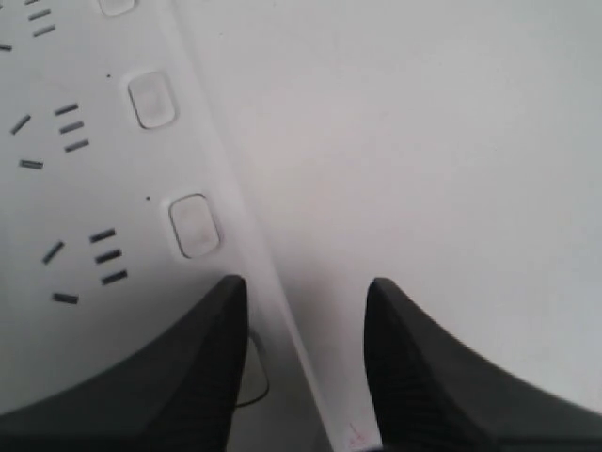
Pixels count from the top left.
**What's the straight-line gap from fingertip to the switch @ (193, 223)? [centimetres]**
4.6 cm.

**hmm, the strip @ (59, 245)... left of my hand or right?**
Left.

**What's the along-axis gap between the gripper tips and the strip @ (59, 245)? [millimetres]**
18 mm.

